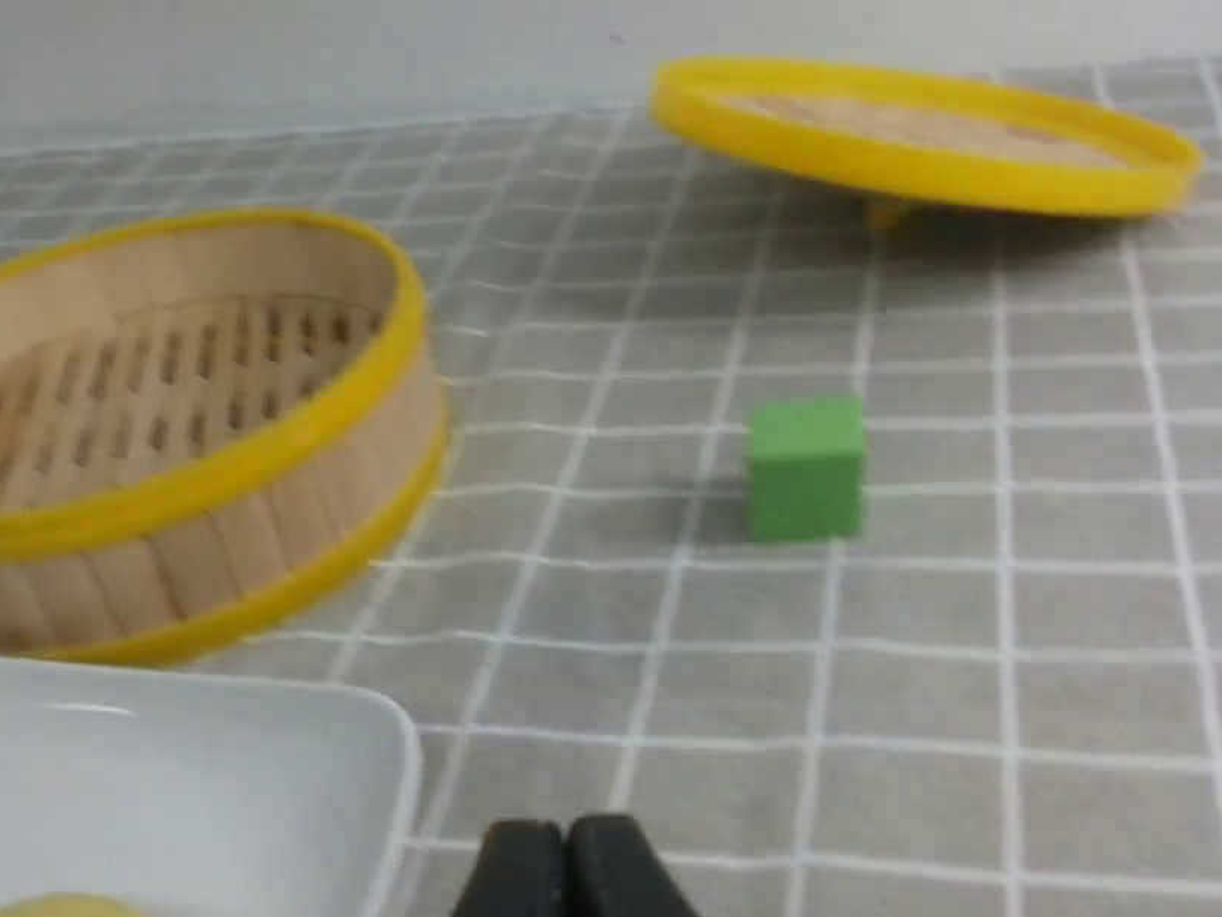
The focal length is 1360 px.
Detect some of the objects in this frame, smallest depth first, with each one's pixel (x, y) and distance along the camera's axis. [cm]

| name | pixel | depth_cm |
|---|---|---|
| green cube | [805, 460] | 41.7 |
| yellow round tray | [900, 139] | 60.7 |

